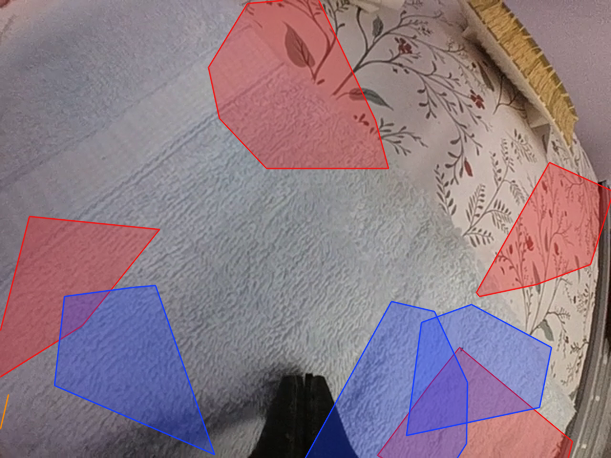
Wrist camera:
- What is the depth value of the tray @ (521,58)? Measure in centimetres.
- Roughly 28.4 centimeters
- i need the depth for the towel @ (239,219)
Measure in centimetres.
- Roughly 9.9 centimeters
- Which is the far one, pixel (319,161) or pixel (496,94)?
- Pixel (496,94)
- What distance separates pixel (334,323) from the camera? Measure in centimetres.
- Roughly 10.2 centimeters
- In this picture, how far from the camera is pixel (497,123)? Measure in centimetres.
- Roughly 22.1 centimeters
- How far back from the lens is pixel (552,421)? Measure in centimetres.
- Roughly 14.8 centimeters
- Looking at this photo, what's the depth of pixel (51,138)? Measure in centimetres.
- Roughly 7.6 centimeters
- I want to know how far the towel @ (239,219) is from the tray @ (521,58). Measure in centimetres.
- Roughly 38.0 centimeters
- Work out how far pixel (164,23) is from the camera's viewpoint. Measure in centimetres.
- Roughly 10.3 centimeters
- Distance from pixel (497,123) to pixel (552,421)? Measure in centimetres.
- Roughly 22.9 centimeters
